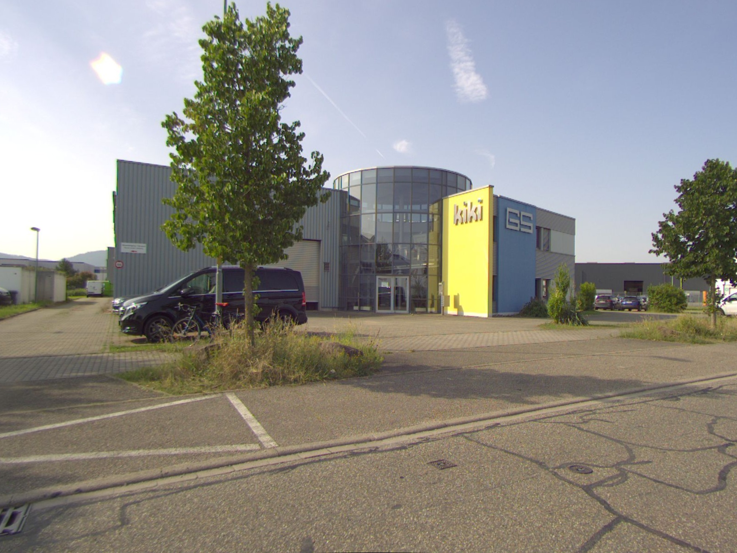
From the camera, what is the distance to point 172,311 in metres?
10.1

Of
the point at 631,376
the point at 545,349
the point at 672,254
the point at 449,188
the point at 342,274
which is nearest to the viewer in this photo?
the point at 631,376

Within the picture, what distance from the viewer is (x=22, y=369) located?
765 cm

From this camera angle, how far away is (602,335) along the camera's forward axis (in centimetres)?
1328

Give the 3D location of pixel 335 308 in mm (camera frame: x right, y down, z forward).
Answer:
(-2103, 1956, 28745)

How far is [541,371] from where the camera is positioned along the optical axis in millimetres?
7977

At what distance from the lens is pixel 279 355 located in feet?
24.4

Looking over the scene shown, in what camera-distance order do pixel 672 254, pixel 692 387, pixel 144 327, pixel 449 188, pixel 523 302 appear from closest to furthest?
1. pixel 692 387
2. pixel 144 327
3. pixel 672 254
4. pixel 523 302
5. pixel 449 188

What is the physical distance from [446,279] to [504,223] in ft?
15.5

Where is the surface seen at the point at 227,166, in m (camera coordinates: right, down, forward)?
(-2.09, -1.57, 6.79)

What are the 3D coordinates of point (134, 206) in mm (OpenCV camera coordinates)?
(-12647, -3641, 24837)

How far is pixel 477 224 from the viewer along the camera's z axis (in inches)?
1008

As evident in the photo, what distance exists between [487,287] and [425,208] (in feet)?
21.6

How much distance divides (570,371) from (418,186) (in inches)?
1039

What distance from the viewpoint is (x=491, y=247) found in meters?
26.3

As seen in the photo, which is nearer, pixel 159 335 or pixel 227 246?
pixel 227 246

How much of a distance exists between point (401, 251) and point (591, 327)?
18.8 meters

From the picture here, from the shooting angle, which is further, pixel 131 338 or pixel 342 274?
pixel 342 274

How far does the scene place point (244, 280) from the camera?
750cm

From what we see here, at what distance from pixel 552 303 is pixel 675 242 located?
4.63 metres

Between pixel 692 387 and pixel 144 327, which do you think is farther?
pixel 144 327

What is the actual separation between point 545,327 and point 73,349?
13.6 m

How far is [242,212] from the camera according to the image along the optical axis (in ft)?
22.4
